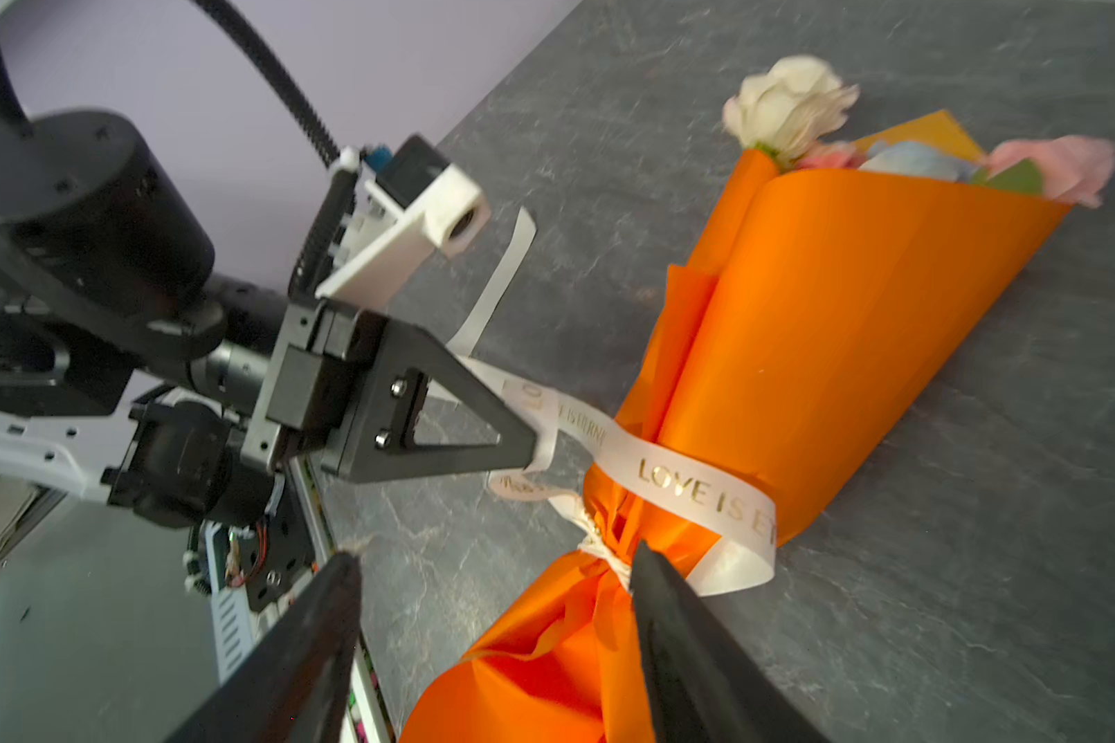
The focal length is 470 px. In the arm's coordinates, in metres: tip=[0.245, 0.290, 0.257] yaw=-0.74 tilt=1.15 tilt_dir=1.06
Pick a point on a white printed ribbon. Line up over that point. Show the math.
White printed ribbon: at (689, 488)
Going straight down, the gripper lands at: (684, 640)
Offset right in the picture: about 0.029 m
Offset up in the picture: about 0.051 m
Picture right, in the arm's axes = (cos(yaw), sin(yaw)) = (cos(-0.74), sin(-0.74)) = (0.738, -0.674)
Picture up, in the arm's axes = (-sin(yaw), cos(yaw)) = (0.674, 0.738)
Move = offset right * picture right + offset up * picture up = 0.029 * (0.738, -0.674) + 0.051 * (0.674, 0.738) = (0.056, 0.018) m
New position = tip + move = (0.245, 0.290) + (0.056, 0.018) = (0.301, 0.308) m
Distance to move = sqrt(0.056^2 + 0.018^2) = 0.059 m
Lined up before moving (within 0.02 m)? 0.059 >= 0.02, so no
